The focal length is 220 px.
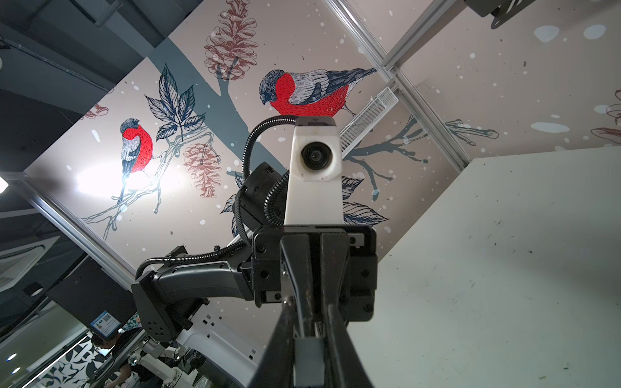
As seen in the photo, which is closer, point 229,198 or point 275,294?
point 275,294

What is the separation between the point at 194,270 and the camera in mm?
318

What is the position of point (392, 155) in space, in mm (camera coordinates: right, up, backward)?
(293, 114, -768)

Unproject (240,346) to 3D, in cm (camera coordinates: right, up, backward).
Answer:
(-12.9, -27.2, -40.6)

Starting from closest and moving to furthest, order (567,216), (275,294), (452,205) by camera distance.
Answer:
(275,294)
(567,216)
(452,205)

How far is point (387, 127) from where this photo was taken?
2.499ft

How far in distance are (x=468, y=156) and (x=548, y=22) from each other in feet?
1.359

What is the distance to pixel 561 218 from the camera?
1.285 ft

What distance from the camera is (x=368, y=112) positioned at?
0.677m

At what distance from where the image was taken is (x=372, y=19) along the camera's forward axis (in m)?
0.671

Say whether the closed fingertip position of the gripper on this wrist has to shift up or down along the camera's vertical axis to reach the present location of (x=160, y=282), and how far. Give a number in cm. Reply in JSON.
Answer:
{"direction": "down", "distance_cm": 8.1}

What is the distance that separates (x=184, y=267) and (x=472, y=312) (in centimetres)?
49.5

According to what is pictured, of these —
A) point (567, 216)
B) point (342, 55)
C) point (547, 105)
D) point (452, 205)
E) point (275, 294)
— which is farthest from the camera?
point (342, 55)

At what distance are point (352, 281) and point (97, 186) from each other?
0.845 metres

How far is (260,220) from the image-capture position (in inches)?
9.70

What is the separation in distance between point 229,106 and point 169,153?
0.235m

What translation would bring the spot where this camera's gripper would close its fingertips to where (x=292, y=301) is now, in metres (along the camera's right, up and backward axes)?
(-0.007, 0.002, -0.007)

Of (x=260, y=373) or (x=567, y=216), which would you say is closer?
(x=260, y=373)

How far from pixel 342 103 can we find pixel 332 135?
647mm

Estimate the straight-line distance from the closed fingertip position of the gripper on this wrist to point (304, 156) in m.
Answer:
0.095

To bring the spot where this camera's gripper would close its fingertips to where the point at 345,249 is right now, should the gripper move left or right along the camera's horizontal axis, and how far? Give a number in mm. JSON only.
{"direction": "right", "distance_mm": 24}

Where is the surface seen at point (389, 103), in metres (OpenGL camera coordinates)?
(0.241, 0.247, -0.660)

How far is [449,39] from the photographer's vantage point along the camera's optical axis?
1.784 feet

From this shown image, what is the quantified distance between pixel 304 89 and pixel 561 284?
0.714 metres

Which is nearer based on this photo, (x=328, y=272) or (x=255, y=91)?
(x=328, y=272)

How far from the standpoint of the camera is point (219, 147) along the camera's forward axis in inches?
27.61

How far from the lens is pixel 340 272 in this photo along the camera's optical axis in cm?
12.6
